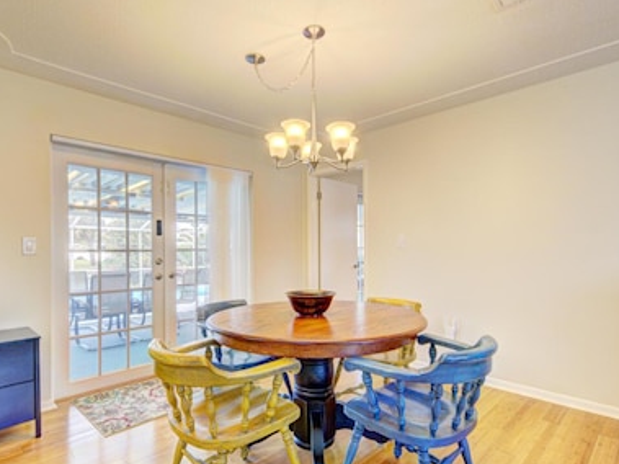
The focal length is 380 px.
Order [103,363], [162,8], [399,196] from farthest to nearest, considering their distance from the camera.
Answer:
[399,196] → [103,363] → [162,8]

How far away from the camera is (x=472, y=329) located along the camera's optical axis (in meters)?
3.27

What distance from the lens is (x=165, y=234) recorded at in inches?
140

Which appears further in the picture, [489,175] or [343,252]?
[343,252]

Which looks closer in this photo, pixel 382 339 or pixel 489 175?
pixel 382 339

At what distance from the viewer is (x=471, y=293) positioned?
3280 millimetres

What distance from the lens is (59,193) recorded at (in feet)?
9.71

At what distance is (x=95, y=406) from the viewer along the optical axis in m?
2.78

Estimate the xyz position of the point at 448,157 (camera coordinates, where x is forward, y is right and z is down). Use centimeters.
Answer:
(347, 126, -66)

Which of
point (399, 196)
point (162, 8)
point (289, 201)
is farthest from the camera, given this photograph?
point (289, 201)

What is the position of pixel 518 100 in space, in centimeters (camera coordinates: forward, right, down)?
(304, 165, -103)

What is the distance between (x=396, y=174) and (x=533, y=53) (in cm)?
160

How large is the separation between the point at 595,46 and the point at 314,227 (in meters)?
3.02

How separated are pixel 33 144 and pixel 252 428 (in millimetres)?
2593

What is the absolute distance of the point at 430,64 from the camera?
2.65 metres

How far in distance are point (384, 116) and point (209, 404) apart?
9.88ft

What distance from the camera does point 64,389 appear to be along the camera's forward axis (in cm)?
292

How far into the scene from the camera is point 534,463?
2.03 metres

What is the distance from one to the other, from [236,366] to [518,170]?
258 centimetres

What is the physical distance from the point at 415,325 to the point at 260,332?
2.42ft

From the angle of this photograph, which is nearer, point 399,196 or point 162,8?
point 162,8

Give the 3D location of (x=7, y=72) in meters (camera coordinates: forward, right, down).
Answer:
(2.70, -2.10, -1.10)

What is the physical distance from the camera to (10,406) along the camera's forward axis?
2230 millimetres
